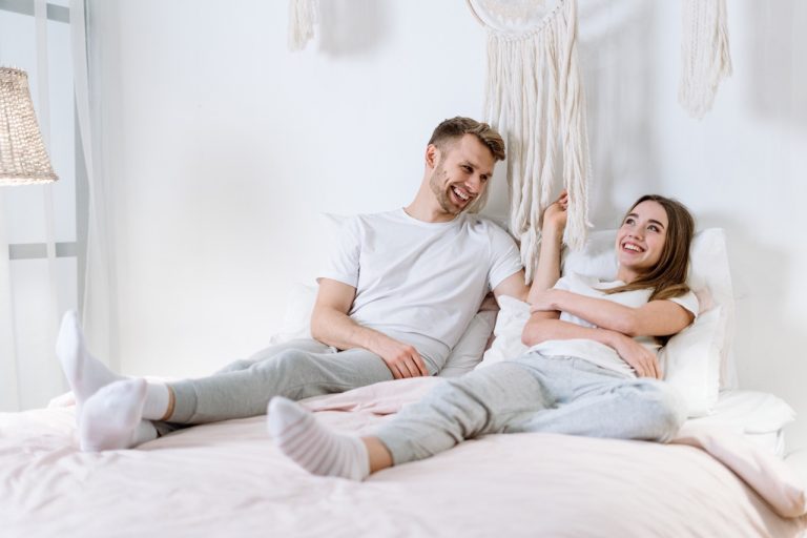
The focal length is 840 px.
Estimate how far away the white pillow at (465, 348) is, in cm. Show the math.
Opposite edges: (496, 310), (453, 377)
True span: about 19.8 cm
Span in the image = sqrt((496 - 453)^2 + (377 - 310)^2) = 80 px
Distance = focal length * true span / span in the image = 840 * 19.8 / 80 = 207.9 cm
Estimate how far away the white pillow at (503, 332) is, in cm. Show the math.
Opposite edges: (503, 296), (481, 368)
True span: about 17.5 cm
Span in the image = sqrt((503 - 481)^2 + (368 - 296)^2) = 75 px
Distance = focal length * true span / span in the image = 840 * 17.5 / 75 = 196.0 cm
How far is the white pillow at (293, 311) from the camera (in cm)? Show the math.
Opposite edges: (298, 284), (289, 341)
True span: about 16.0 cm
Span in the image = sqrt((298 - 289)^2 + (341 - 284)^2) = 58 px
Distance = focal length * true span / span in the image = 840 * 16.0 / 58 = 231.7 cm
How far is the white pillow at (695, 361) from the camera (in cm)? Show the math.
Opposite edges: (703, 312), (694, 417)
True span: about 21.0 cm
Span in the image = sqrt((703 - 694)^2 + (417 - 312)^2) = 105 px
Distance = focal length * true span / span in the image = 840 * 21.0 / 105 = 168.0 cm
